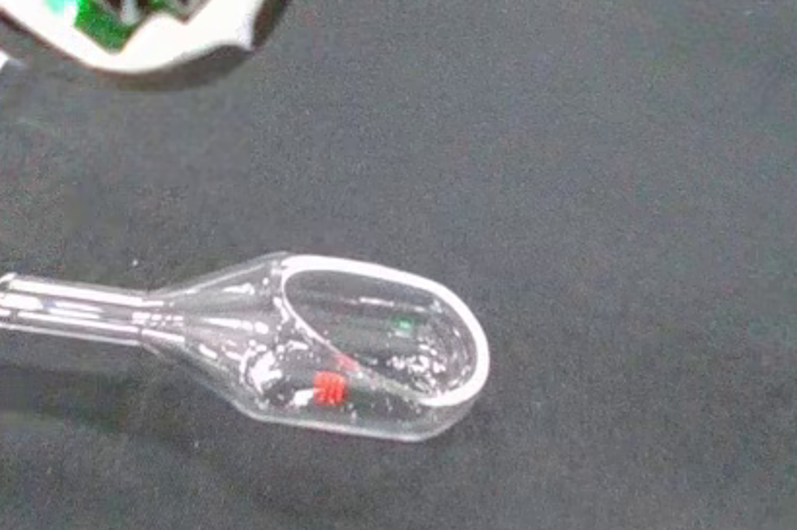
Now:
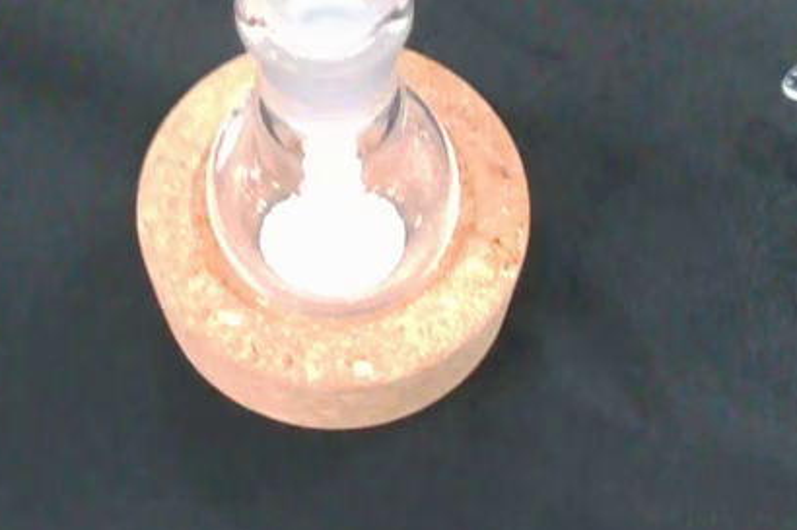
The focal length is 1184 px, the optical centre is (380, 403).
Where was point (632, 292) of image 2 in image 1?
out of view
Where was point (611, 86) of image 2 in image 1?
out of view
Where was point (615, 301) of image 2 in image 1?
out of view
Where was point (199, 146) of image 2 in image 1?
out of view
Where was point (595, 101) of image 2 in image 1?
out of view
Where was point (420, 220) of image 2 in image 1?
out of view
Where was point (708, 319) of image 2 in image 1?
out of view
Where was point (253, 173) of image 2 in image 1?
out of view
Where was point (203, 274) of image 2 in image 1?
out of view
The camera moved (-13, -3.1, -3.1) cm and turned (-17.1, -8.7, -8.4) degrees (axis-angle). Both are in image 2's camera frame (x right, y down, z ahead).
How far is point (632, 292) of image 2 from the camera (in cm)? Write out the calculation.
Match in image 1: out of view, so can't triangulate
Estimated depth ≈ 26.5 cm
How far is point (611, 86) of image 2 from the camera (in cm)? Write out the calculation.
Match in image 1: out of view, so can't triangulate
Estimated depth ≈ 28.2 cm
